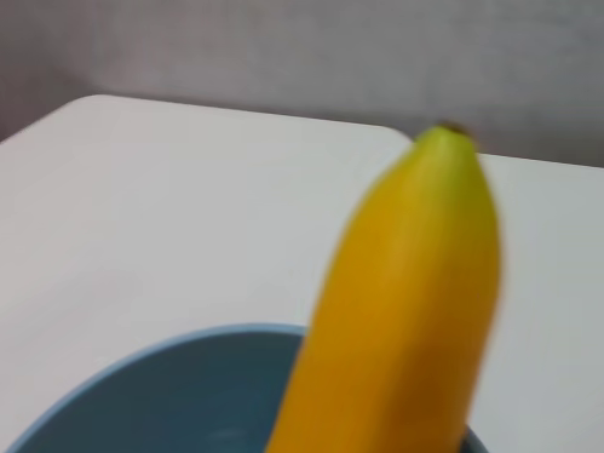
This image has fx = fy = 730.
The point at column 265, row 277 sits 0.466 m from the camera.
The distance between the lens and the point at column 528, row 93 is 0.522 m.
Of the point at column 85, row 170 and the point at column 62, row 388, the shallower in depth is the point at column 62, row 388.
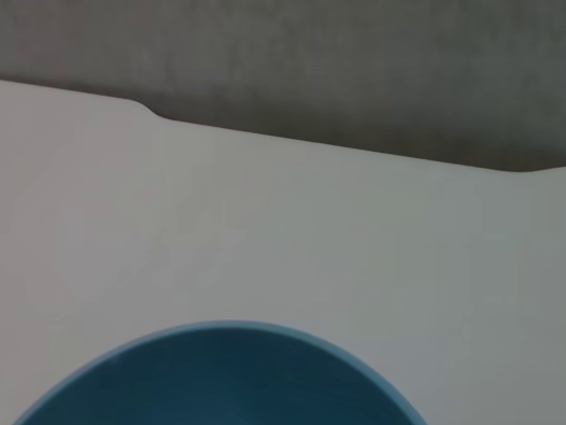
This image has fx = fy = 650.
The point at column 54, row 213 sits 0.468 m from the camera.
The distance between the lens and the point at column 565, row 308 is 0.377 m.
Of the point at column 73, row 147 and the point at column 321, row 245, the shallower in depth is the point at column 321, row 245.
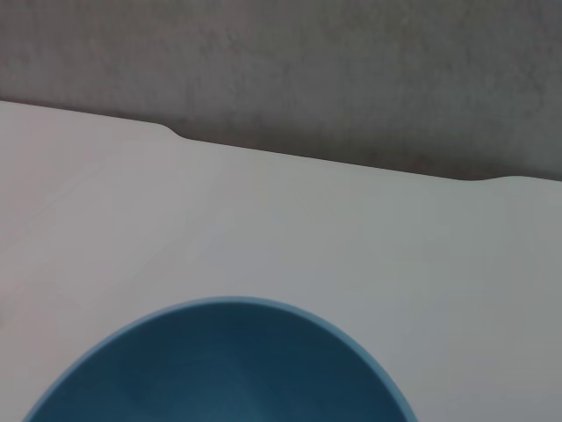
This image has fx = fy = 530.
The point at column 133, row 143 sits 0.561 m from the camera.
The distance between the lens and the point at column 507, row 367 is 0.335 m.
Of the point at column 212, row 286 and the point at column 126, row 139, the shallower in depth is the point at column 212, row 286.
